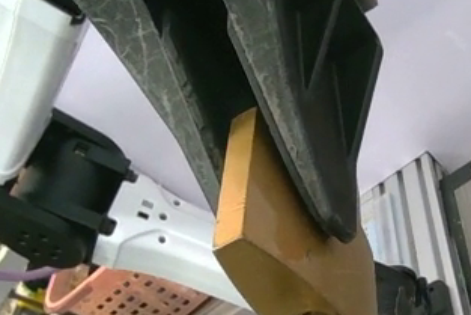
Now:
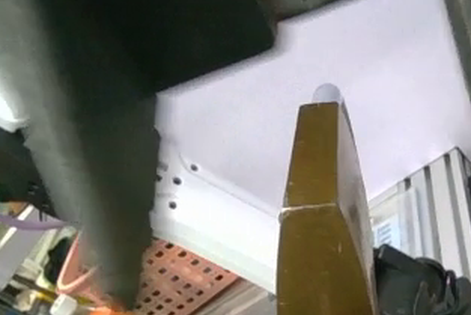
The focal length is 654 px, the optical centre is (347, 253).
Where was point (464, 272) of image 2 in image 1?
[439, 274]
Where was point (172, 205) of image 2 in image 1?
[161, 240]
